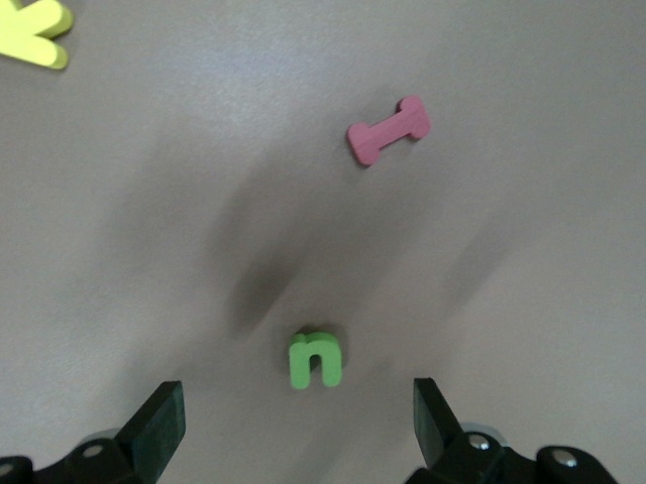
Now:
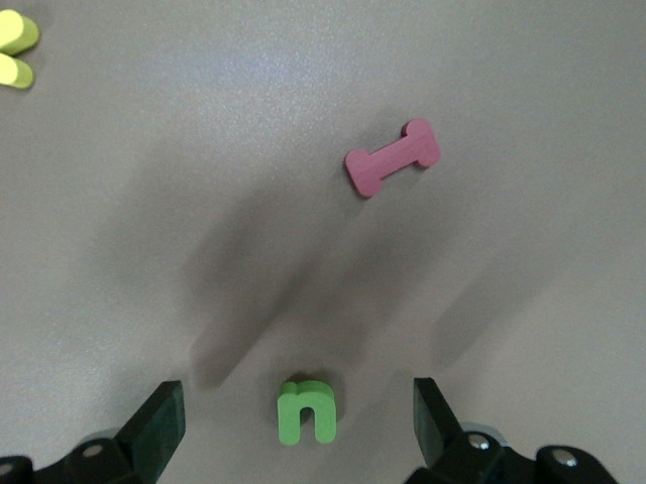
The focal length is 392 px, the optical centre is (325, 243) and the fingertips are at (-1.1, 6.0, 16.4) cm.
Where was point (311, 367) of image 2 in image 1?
[318, 320]
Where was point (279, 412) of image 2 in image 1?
[290, 360]
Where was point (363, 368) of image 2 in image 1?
[365, 320]
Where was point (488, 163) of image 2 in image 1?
[472, 135]
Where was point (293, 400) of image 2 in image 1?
[303, 349]
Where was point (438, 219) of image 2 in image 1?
[429, 185]
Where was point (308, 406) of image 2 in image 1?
[316, 354]
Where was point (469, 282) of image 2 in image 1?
[459, 242]
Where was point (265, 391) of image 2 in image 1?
[278, 342]
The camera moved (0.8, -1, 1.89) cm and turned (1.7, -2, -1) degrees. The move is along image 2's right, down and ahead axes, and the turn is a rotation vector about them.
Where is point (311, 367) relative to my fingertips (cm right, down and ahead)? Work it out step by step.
Match in image 1: (318, 320)
Lens distortion: small
Without the rotation = (318, 320) rotated by (-1.7, 2, 1) degrees = (330, 332)
Disparity in y = 332 - 367 = -35 px
Pixels from centre = 332 - 243 = 89 px
Depth = (focal length * move down - pixels from centre * move ahead) / disparity = (392 * (-1) - 89 * 1.89) / (-35) = (-392 - 168.21) / (-35) = -560.21 / (-35) = 16.0 cm
Right of the camera = (x - centre x) * depth / focal length = (311 - 325) * 16.0 / 392 = -0.6 cm
Down from the camera = (y - centre y) * depth / focal length = (367 - 243) * 16.0 / 392 = 5.1 cm
Offset = (right, down, depth) - fingertips = (-0.6, 5.1, 16.0) - (-1.1, 6.0, 16.4) = (0.5, -0.9, -0.4) cm
Between the fingers? yes
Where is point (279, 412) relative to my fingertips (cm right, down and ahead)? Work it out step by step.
Match in image 1: (290, 360)
Lens distortion: small
Without the rotation = (290, 360) rotated by (-1.7, 2, 1) degrees = (301, 372)
Disparity in y = 372 - 412 = -40 px
Pixels from centre = 372 - 243 = 129 px
Depth = (focal length * move down - pixels from centre * move ahead) / disparity = (392 * (-1) - 129 * 1.89) / (-40) = (-392 - 243.81) / (-40) = -635.81 / (-40) = 15.9 cm
Right of the camera = (x - centre x) * depth / focal length = (279 - 325) * 15.9 / 392 = -1.9 cm
Down from the camera = (y - centre y) * depth / focal length = (412 - 243) * 15.9 / 392 = 6.9 cm
Offset = (right, down, depth) - fingertips = (-1.9, 6.9, 15.9) - (-1.1, 6.0, 16.4) = (-0.8, 0.9, -0.5) cm
Between the fingers? yes
